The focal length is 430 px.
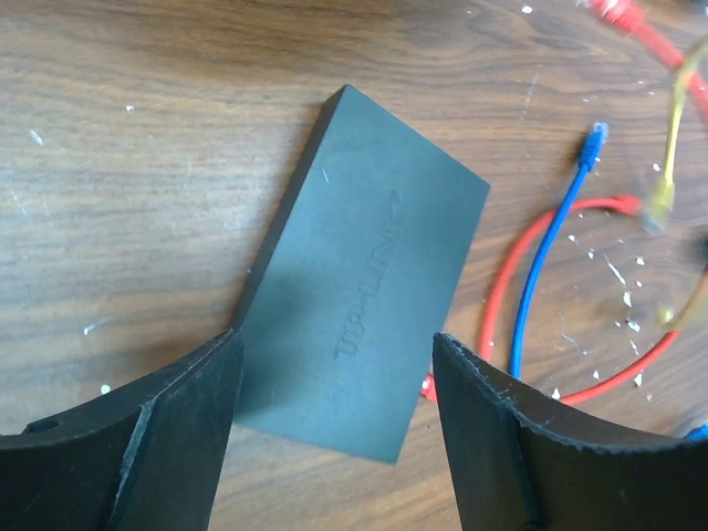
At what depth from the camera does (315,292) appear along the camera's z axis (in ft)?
0.632

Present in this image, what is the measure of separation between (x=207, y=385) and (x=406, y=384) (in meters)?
0.125

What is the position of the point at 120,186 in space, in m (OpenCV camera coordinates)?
(-0.100, -0.034, 0.178)

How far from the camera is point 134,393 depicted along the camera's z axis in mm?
89

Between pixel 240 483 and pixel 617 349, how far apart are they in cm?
29.9

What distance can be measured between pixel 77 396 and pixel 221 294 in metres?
0.069

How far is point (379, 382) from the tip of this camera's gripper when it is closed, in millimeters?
70

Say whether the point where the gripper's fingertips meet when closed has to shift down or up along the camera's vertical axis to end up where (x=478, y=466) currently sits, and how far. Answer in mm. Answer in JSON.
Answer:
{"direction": "down", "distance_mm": 19}

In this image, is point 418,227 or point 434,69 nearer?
point 418,227

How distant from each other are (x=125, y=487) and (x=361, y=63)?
219 mm

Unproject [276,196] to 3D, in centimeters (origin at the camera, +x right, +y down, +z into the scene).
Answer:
(-4.1, -3.5, 20.9)

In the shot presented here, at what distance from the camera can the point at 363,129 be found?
20.2 centimetres

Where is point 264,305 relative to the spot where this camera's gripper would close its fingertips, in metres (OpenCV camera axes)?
(-0.032, -0.009, 0.034)

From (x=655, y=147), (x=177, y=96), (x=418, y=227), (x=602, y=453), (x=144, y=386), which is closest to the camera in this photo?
(x=602, y=453)

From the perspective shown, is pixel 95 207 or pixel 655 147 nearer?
pixel 95 207

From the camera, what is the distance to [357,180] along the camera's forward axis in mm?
201

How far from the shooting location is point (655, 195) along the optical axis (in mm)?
365

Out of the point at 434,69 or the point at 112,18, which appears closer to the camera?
the point at 112,18

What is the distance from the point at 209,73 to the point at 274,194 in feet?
0.199

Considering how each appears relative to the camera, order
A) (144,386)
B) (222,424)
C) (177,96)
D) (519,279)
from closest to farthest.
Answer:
(144,386)
(222,424)
(177,96)
(519,279)

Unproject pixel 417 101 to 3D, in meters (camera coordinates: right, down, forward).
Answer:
(0.032, -0.097, 0.248)

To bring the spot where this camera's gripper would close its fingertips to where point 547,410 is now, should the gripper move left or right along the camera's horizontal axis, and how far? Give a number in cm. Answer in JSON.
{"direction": "right", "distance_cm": 4.3}

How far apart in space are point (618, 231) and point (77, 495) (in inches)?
14.86

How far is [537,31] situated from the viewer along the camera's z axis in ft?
0.965

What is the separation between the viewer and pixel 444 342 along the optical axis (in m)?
0.131

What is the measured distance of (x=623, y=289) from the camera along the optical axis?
0.344 meters

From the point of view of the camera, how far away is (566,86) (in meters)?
0.309
